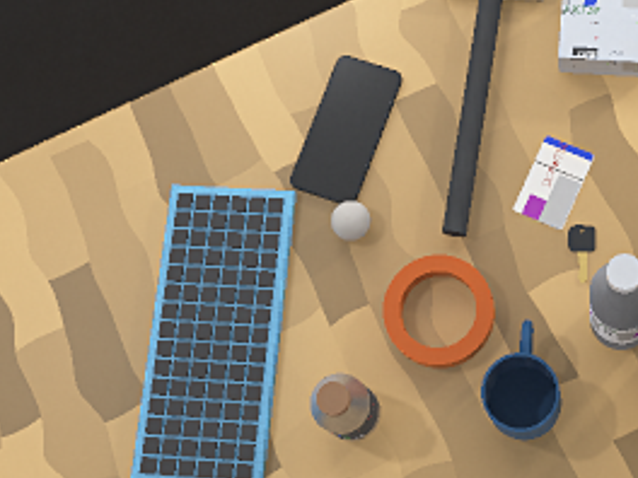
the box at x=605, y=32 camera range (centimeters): 145
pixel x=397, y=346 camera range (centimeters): 144
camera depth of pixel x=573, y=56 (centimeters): 145
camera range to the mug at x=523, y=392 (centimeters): 143
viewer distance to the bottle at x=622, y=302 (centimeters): 126
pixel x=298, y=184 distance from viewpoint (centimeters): 151
